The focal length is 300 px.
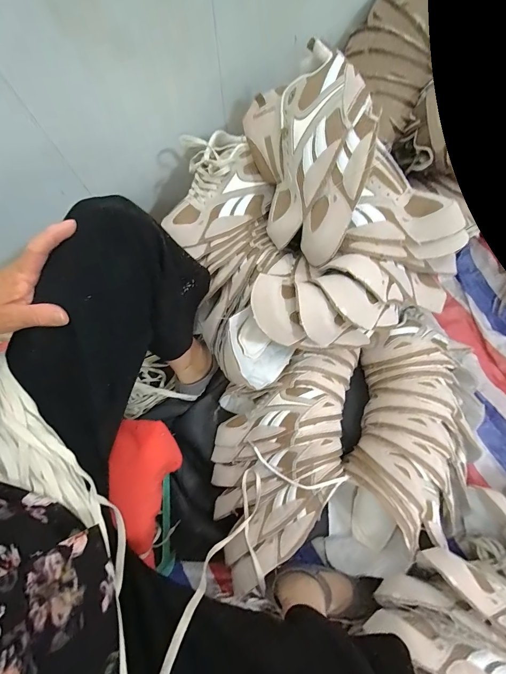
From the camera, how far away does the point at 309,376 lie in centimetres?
52.9

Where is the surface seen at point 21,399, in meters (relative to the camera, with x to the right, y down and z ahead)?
(-0.232, 0.063, 0.304)

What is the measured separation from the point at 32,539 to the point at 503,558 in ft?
2.244

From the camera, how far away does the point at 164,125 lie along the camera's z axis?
23.99 inches

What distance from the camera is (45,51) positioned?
15.66 inches

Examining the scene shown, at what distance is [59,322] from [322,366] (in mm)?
402

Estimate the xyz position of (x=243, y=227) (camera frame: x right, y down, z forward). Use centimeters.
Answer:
(-1.8, -19.6, 54.2)

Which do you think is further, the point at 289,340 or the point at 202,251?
the point at 202,251

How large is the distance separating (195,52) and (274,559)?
0.801m

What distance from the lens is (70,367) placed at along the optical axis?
0.312m

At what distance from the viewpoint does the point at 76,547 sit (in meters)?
0.241

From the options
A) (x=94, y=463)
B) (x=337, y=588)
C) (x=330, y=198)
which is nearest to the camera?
(x=94, y=463)

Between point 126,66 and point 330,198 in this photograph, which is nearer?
point 330,198

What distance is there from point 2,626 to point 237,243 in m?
0.507

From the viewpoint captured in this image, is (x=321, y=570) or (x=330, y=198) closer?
(x=330, y=198)

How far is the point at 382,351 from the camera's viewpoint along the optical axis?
0.559m

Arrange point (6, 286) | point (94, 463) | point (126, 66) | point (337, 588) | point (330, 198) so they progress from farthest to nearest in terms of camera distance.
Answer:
point (337, 588)
point (126, 66)
point (330, 198)
point (94, 463)
point (6, 286)

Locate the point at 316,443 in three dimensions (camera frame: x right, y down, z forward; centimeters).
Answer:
(10.6, 17.6, 50.3)

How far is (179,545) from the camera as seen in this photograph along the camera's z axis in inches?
23.56

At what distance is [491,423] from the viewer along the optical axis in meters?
0.622

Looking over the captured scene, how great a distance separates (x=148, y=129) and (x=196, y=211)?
9.11 inches

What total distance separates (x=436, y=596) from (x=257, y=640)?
0.285 meters

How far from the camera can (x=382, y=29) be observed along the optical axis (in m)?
0.487
